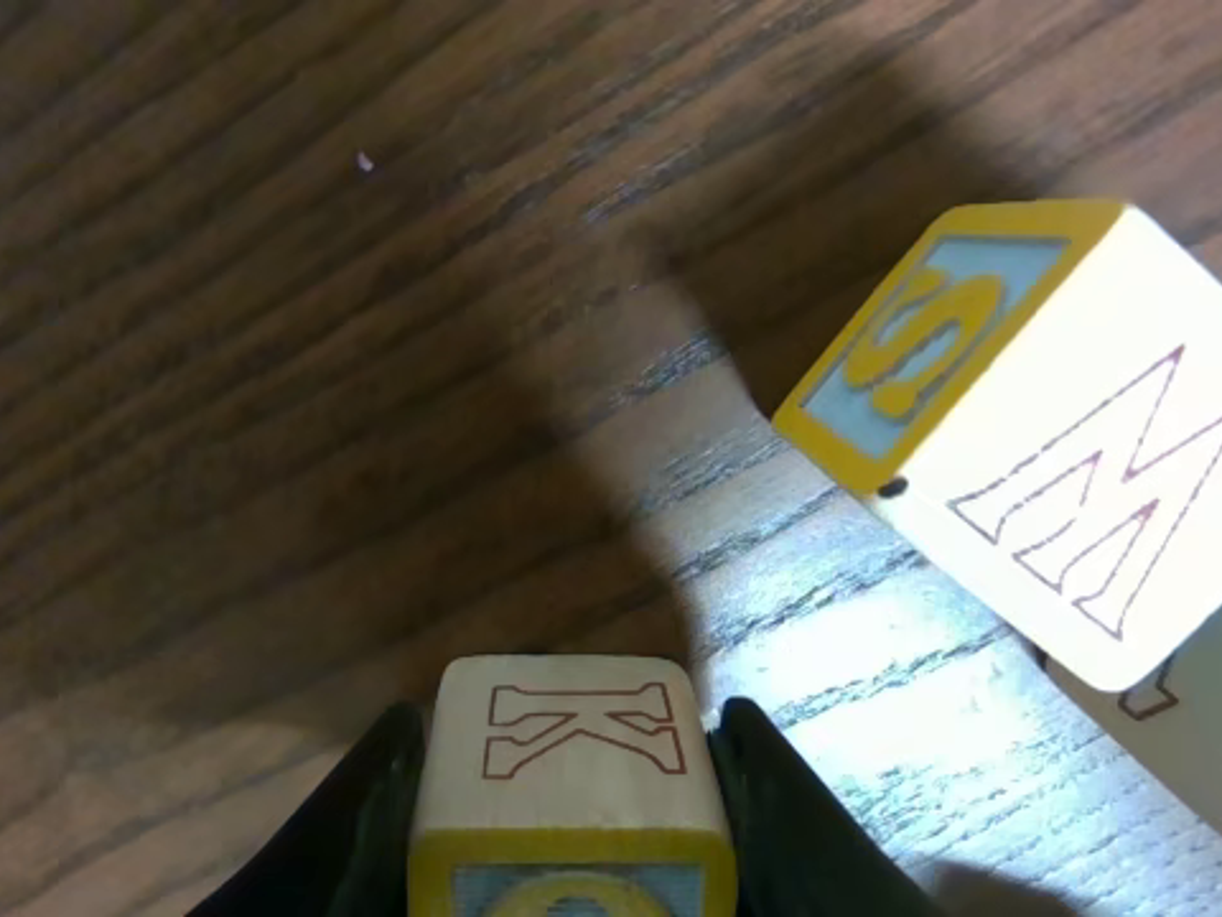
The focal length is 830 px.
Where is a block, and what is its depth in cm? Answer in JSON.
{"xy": [566, 818], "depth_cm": 7.4}
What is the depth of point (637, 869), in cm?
7.3
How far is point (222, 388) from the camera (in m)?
0.092
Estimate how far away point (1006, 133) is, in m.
0.086
